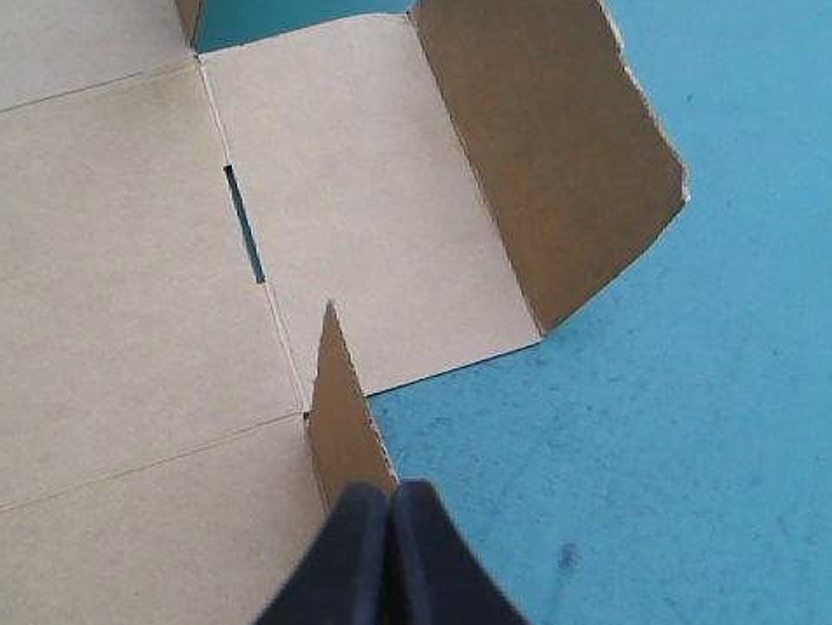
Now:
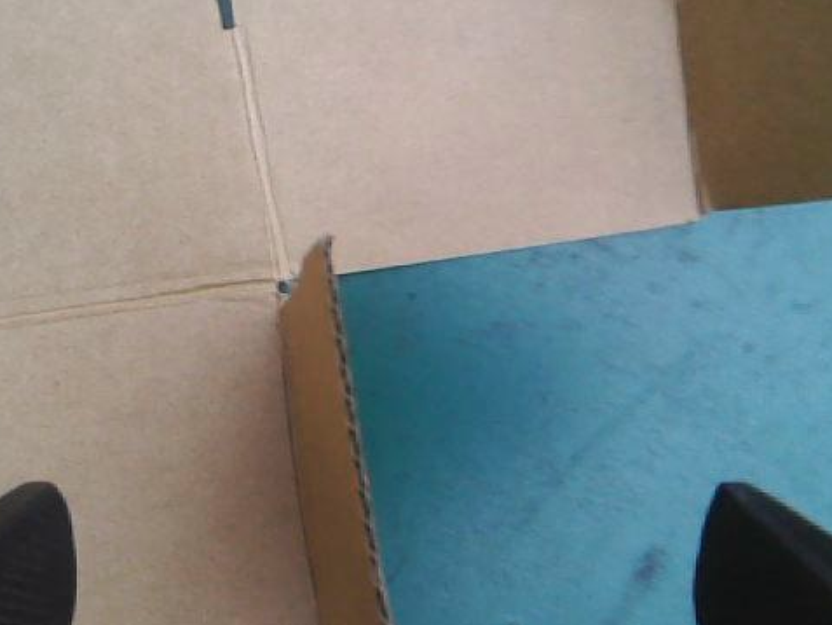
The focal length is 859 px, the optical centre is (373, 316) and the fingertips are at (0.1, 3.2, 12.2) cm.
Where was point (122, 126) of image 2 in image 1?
[205, 343]
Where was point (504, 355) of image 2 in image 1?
[447, 436]
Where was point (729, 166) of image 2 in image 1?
[545, 304]
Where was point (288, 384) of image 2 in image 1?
[318, 468]
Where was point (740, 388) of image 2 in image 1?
[592, 432]
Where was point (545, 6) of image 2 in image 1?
[430, 246]
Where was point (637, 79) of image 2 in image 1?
[489, 273]
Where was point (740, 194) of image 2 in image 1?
[555, 316]
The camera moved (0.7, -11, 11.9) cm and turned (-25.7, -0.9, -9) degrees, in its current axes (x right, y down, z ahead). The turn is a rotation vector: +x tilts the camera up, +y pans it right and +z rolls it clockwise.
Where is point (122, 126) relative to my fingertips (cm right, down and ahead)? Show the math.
Match in image 1: (205, 343)
Lens distortion: small
Without the rotation = (205, 343) rotated by (25.7, 0.9, 9) degrees = (233, -92)
Disparity in y = -92 - 126 = -218 px
Pixels from centre = -92 - 316 = -408 px
Depth = (focal length * move down - pixels from centre * move ahead) / disparity = (859 * (-11) - (-408) * 11.9) / (-218) = (-9449 - (-4855.2)) / (-218) = -4593.8 / (-218) = 21.1 cm
Right of the camera = (x - centre x) * depth / focal length = (122 - 373) * 21.1 / 859 = -6.2 cm
Down from the camera = (y - centre y) * depth / focal length = (126 - 316) * 21.1 / 859 = -4.7 cm
Offset = (right, down, depth) - fingertips = (-6.2, -4.7, 21.1) - (0.1, 3.2, 12.2) = (-6.3, -7.9, 8.9) cm
If I closed now, would that point be between the fingertips? no
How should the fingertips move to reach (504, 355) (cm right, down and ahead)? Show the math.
Match in image 1: (447, 436)
Lens distortion: small
Without the rotation = (447, 436) rotated by (25.7, 0.9, 9) degrees = (475, 55)
Disparity in y = 55 - 355 = -300 px
Pixels from centre = 55 - 316 = -261 px
Depth = (focal length * move down - pixels from centre * move ahead) / disparity = (859 * (-11) - (-261) * 11.9) / (-300) = (-9449 - (-3105.9)) / (-300) = -6343.1 / (-300) = 21.1 cm
Right of the camera = (x - centre x) * depth / focal length = (504 - 373) * 21.1 / 859 = 3.2 cm
Down from the camera = (y - centre y) * depth / focal length = (355 - 316) * 21.1 / 859 = 1.0 cm
Offset = (right, down, depth) - fingertips = (3.2, 1.0, 21.1) - (0.1, 3.2, 12.2) = (3.1, -2.2, 8.9) cm
If I closed now, would that point be between the fingertips? no
